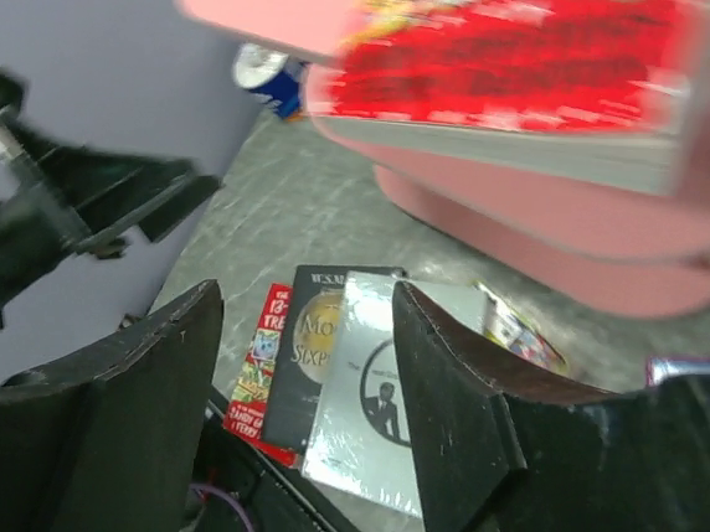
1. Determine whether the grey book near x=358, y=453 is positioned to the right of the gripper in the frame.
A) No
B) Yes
B)
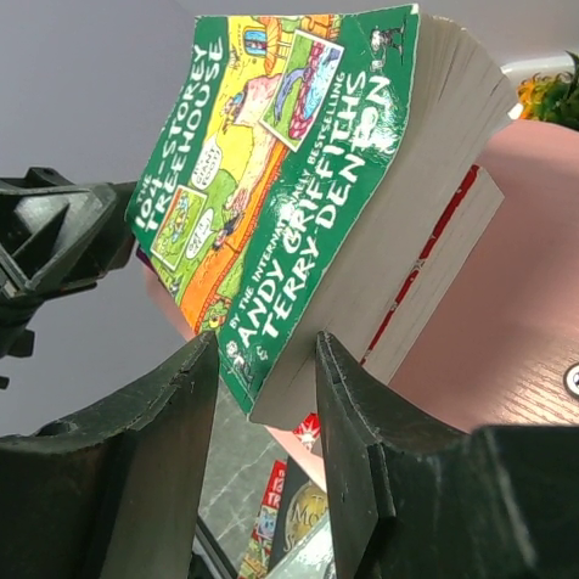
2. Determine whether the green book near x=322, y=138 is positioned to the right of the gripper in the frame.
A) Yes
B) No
A)
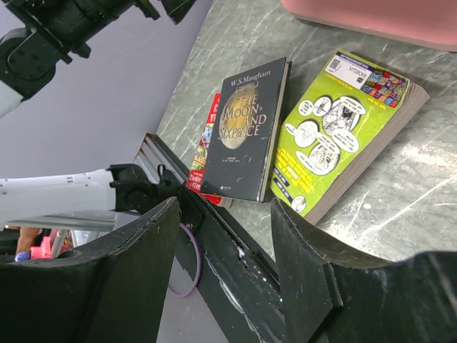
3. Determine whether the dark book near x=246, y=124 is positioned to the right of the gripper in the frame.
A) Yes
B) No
A)
